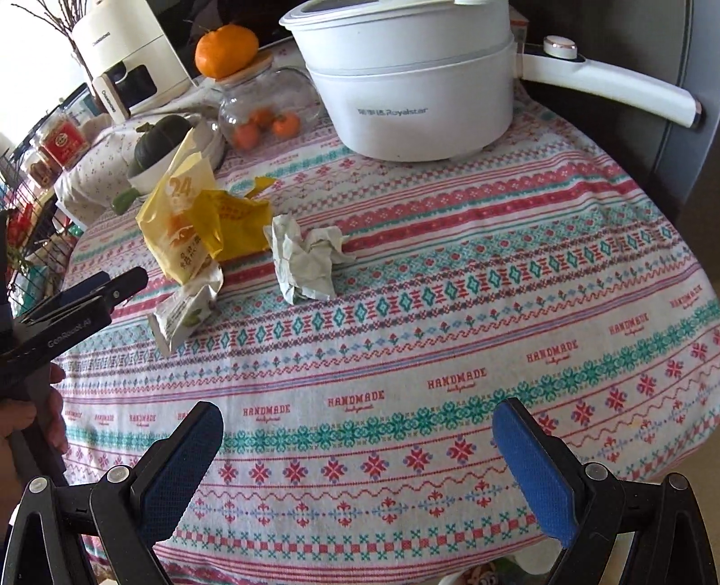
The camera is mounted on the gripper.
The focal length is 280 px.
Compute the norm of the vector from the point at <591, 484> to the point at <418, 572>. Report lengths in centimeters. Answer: roughly 15.1 cm
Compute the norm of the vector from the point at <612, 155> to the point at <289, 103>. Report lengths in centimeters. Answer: roughly 47.3 cm
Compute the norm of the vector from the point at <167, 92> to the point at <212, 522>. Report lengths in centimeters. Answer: roughly 68.6 cm
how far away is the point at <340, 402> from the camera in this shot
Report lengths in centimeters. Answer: It's roughly 21.5 cm from the lens.
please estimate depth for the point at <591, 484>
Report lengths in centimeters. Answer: The camera is 5.6 cm from the point at <591, 484>.
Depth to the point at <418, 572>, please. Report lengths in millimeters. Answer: I'd estimate 144 mm.
